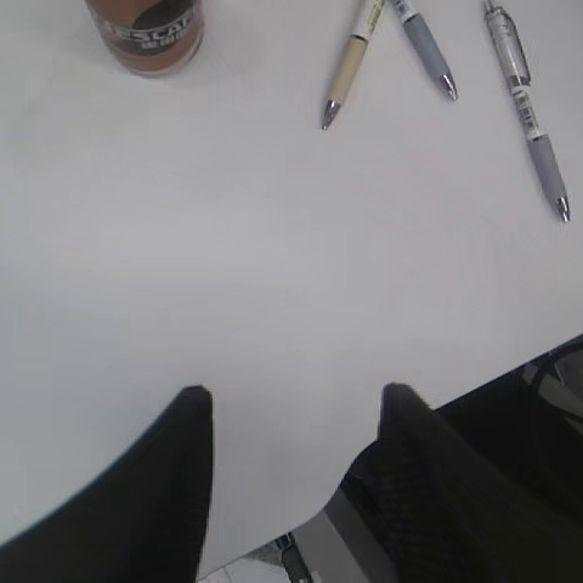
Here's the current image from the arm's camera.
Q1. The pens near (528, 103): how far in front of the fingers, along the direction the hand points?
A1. About 11.1 in, forward only.

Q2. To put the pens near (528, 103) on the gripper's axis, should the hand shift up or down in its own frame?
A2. Move up.

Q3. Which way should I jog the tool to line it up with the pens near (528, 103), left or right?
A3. I'm going with right.

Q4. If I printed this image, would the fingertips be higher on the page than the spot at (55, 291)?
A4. No.

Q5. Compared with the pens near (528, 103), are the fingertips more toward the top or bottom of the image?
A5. The fingertips are nearer the bottom of the image than the pens near (528, 103).

